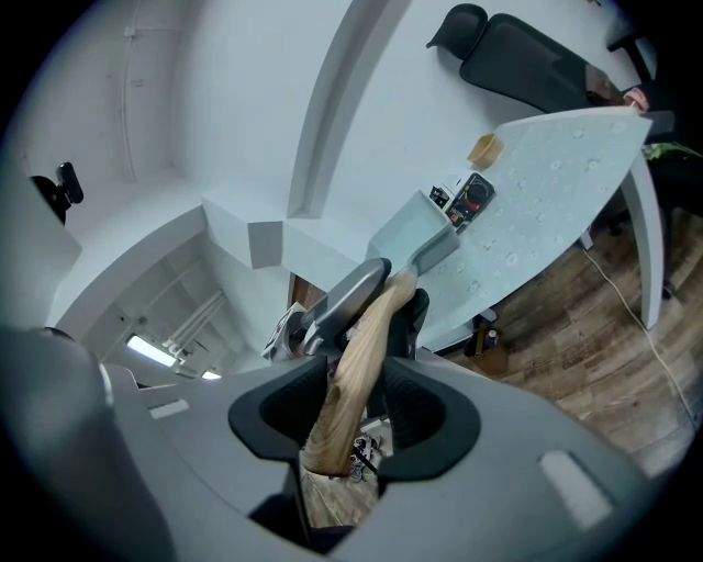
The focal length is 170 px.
> Is the handle at (x=358, y=363) nearer the camera than point (x=426, y=319) is?
Yes
> Estimate the true distance between point (x=426, y=319) and the handle at (x=358, y=363). Roughly is fine. Say it as you would aloud.
Thirty centimetres
> Compute the depth of the stove at (x=467, y=201) in camera coordinates. Roughly is fine. Say it as you would aloud.
Thirty-two centimetres
> closest to cam between point (x=443, y=157) and point (x=364, y=385)?
Point (x=364, y=385)
> Is point (x=244, y=315) nearer the camera than point (x=283, y=210), or is it the reverse?
Point (x=283, y=210)
> Please tell me the depth of point (x=290, y=269) as seen from the camera. Roughly is fine. Say it as you would aloud.
One hundred seventeen centimetres
> camera to point (x=498, y=273) distance pls
Roughly is fine. Say it as you would aloud.
Twenty-one centimetres
> Can you estimate how far point (x=498, y=273) is from the stove at (x=467, y=201)? Roughly is fine. Say it as you would aloud.
Twenty-one centimetres
